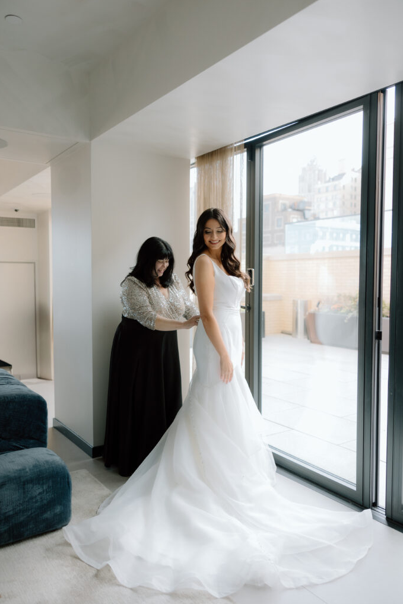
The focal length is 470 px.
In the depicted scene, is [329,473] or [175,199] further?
[175,199]

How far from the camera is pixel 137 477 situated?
8.71 ft

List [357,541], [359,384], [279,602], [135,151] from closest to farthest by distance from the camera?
1. [279,602]
2. [357,541]
3. [359,384]
4. [135,151]

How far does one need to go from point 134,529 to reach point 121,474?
96 cm

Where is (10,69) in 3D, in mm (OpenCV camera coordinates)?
(-1259, -1539, 3105)

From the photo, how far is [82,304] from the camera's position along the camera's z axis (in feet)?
12.0

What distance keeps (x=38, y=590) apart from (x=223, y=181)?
9.18 ft

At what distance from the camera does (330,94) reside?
2.54 m

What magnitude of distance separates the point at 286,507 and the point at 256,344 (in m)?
1.32

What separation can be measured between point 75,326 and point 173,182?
1408mm

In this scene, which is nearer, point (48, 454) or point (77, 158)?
point (48, 454)

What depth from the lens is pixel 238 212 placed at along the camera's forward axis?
3503 millimetres

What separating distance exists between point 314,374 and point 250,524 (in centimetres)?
116

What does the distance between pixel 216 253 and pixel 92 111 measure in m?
1.59

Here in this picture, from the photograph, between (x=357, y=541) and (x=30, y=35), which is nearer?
(x=357, y=541)

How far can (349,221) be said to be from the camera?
110 inches

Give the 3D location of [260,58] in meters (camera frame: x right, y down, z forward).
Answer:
(0.27, -1.13, 2.18)

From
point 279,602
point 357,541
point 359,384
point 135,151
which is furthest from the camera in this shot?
point 135,151

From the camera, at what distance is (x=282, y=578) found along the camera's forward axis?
6.68 feet

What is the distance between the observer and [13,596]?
1.95m

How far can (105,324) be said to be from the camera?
11.7 feet

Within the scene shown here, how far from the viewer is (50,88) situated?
3.30m

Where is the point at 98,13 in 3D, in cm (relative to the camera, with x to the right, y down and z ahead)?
(-58, -163, 266)
